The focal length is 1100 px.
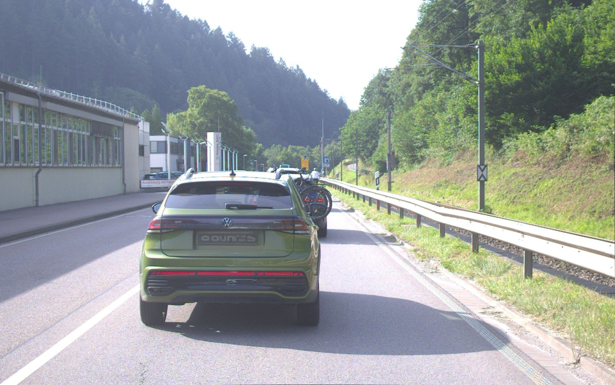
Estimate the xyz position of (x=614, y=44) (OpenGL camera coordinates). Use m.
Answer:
(19.70, 9.15, -70.00)

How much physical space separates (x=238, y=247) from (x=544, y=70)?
64.9 m

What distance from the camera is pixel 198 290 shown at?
952cm

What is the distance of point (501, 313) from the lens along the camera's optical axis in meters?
11.9

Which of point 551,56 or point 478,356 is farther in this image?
point 551,56

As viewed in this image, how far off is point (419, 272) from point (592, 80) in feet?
194

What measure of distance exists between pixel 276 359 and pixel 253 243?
1.07 meters

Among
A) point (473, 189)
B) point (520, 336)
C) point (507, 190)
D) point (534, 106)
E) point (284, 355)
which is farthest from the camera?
point (534, 106)

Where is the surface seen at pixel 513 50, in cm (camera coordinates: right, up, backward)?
(1387, 917, -7325)

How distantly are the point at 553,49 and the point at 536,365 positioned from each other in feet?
218

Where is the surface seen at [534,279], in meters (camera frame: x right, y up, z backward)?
(2.79, -1.10, -13.37)

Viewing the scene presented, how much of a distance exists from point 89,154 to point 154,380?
40.0m

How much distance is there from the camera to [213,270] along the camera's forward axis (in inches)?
375

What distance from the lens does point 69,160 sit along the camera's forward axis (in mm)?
43878

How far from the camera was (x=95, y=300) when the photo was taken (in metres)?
12.9

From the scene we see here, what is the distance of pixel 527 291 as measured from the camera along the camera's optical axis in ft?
40.2

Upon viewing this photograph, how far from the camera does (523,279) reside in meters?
13.5

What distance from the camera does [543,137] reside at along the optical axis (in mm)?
65077

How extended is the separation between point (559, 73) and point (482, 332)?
6390cm

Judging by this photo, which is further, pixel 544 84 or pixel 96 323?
pixel 544 84

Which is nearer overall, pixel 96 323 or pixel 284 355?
pixel 284 355

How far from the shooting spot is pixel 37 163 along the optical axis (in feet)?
125

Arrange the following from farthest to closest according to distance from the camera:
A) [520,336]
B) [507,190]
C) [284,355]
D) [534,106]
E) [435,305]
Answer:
[534,106] → [507,190] → [435,305] → [520,336] → [284,355]
